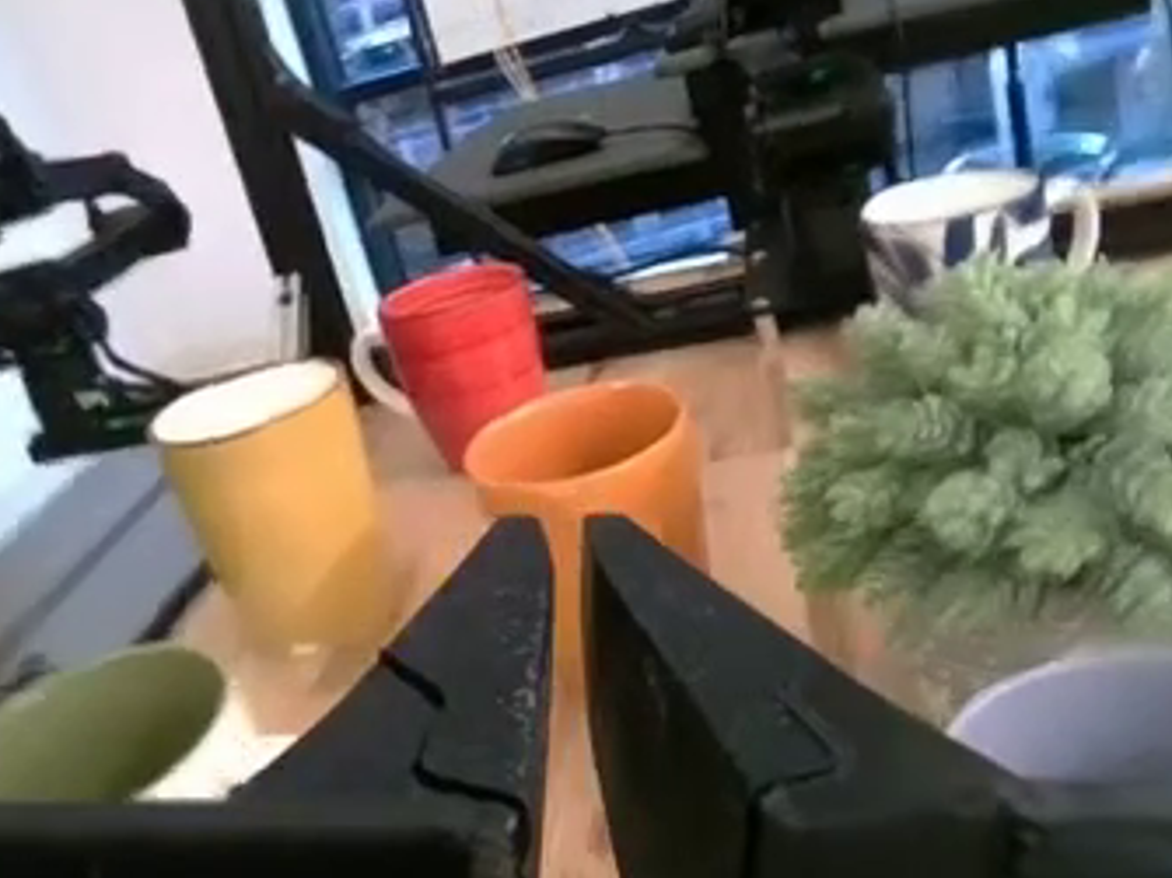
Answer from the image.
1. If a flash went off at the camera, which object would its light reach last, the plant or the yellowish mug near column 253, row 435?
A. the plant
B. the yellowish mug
B
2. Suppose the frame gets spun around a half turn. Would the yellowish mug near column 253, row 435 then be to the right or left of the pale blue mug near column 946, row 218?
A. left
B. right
B
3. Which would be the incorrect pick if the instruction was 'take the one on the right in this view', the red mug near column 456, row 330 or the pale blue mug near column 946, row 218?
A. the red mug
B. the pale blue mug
A
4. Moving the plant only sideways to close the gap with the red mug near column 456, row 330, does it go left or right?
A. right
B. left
B
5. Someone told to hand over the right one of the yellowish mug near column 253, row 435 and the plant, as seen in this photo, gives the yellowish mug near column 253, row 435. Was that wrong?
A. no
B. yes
B
